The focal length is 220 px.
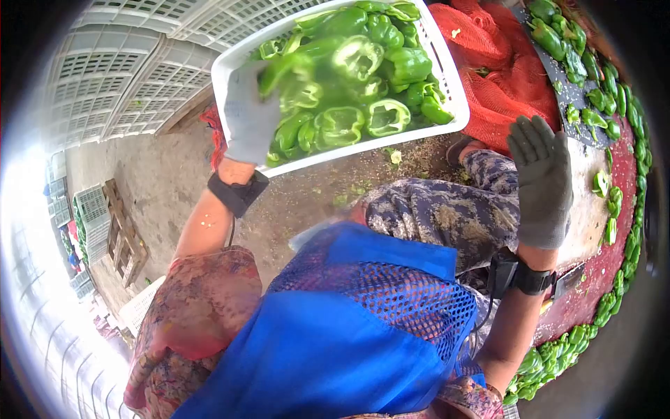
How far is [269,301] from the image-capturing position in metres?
0.17

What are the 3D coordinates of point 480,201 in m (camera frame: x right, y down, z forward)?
(0.221, -0.030, 0.269)

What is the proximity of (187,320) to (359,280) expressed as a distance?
0.547ft

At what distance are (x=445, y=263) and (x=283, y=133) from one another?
387 millimetres

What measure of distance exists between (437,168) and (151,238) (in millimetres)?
1565

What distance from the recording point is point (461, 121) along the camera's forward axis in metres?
0.34

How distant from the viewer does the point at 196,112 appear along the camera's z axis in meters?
0.60

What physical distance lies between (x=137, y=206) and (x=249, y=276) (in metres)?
1.35

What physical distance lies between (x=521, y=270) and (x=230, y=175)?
395 mm

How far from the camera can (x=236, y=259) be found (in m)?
0.24

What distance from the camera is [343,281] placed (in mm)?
225

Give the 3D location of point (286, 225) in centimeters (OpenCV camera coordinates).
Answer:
(-17.6, 1.6, 78.3)

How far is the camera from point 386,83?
0.35m

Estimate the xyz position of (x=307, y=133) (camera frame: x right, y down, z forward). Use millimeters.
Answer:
(-52, -175, 404)

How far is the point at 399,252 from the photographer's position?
241mm

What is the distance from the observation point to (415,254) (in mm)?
237

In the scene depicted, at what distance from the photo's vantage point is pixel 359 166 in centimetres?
66.2
